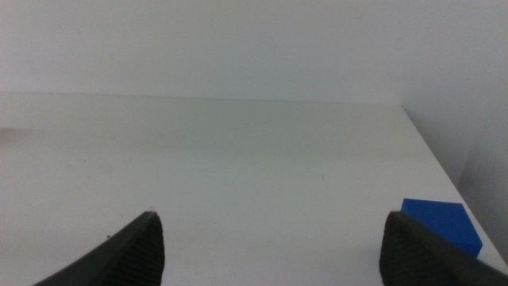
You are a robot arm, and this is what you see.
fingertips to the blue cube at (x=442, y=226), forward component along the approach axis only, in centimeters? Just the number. 14.2
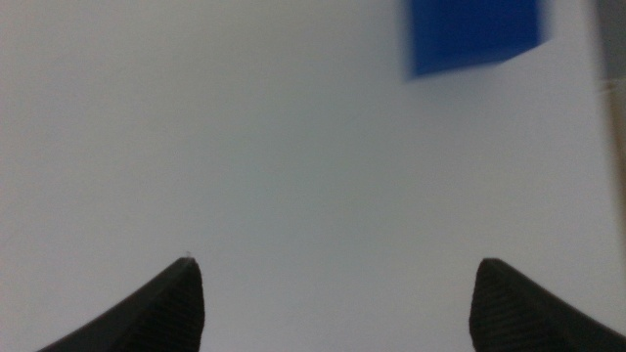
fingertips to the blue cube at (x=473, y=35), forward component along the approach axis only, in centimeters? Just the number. 9.6
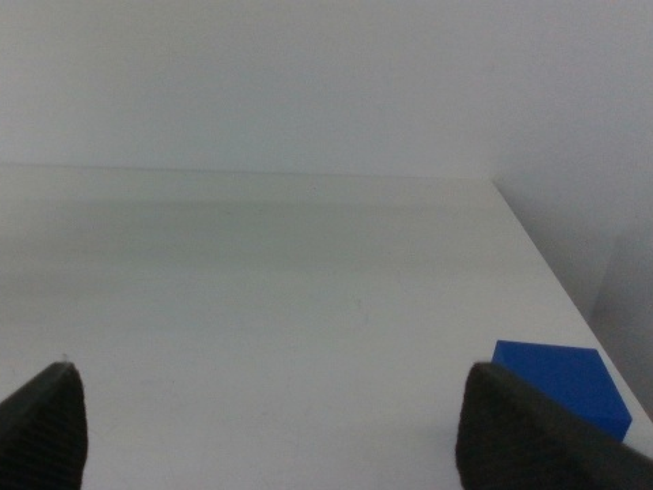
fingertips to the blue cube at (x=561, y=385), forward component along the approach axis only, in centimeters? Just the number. 14.2
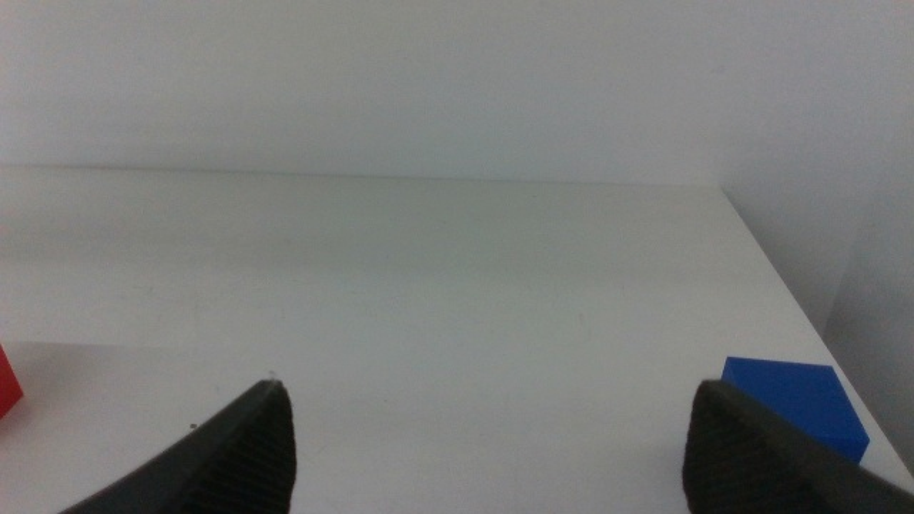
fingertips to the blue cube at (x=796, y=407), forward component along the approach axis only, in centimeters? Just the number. 14.0
